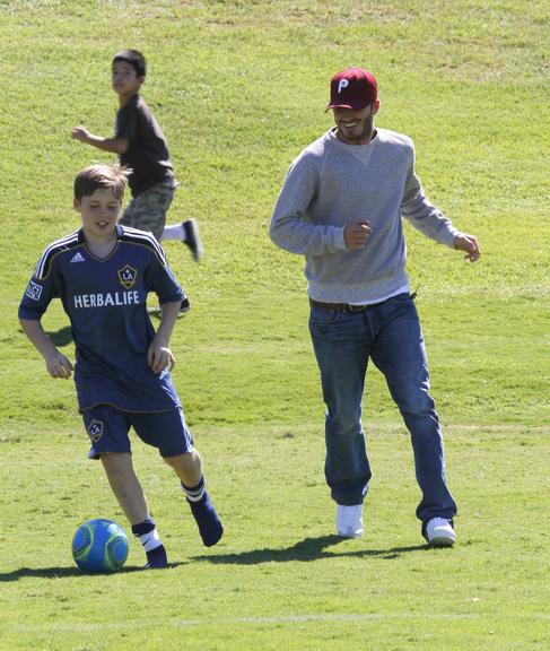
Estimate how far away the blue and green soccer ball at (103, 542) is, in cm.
1454.7
